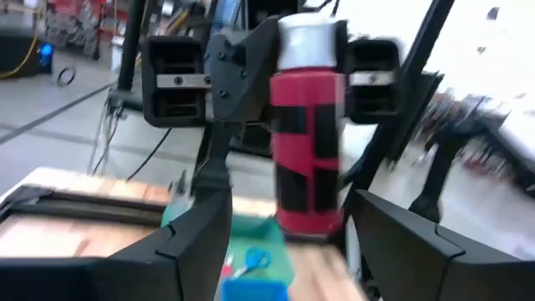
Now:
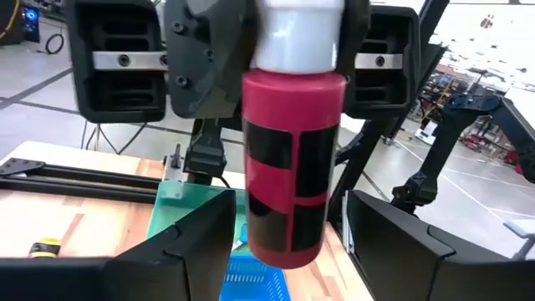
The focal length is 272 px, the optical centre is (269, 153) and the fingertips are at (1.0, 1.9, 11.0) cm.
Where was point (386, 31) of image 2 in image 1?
[377, 57]
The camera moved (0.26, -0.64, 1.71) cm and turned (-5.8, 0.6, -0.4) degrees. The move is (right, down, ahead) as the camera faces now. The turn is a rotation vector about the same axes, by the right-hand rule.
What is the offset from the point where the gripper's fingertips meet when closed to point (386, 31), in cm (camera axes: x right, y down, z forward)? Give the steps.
Same point in image 1: (377, 57)
Lens distortion: small
Without the rotation = (377, 57) rotated by (5.8, -0.6, 0.4) degrees = (379, 26)
Shift in x = 379 − 386 = -7 px, too small to triangulate
Depth by eye ≈ 16.6 cm
Right of the camera = (x − centre x) × depth ÷ focal length = (386 − 269) × 16.6 ÷ 272 = 7.1 cm
Down from the camera = (y − centre y) × depth ÷ focal length = (31 − 153) × 16.6 ÷ 272 = -7.4 cm
Offset = (right, down, depth) − fingertips = (7.1, -7.4, 16.6) − (1.0, 1.9, 11.0) = (6.1, -9.3, 5.6) cm
Would closing now pinch that exact spot? no
